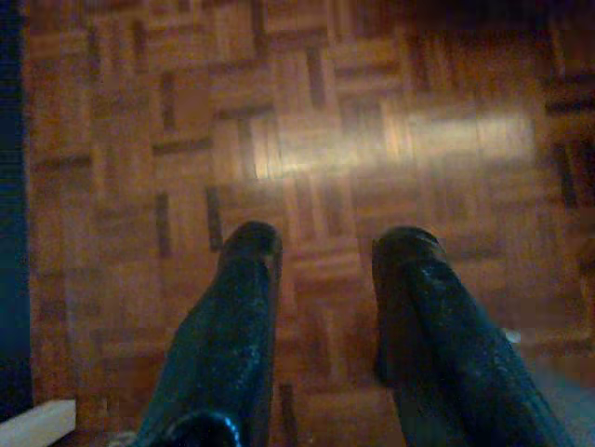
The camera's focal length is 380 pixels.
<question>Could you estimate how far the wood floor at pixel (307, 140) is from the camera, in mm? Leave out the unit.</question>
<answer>693</answer>
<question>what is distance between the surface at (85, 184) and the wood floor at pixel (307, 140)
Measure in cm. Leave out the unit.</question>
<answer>44.0</answer>
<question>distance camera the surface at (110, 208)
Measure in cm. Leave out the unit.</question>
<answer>72.3</answer>
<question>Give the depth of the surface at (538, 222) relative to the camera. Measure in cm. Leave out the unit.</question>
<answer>65.0</answer>
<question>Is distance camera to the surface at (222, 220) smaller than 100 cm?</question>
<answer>Yep</answer>
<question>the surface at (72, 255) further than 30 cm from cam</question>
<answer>Yep</answer>
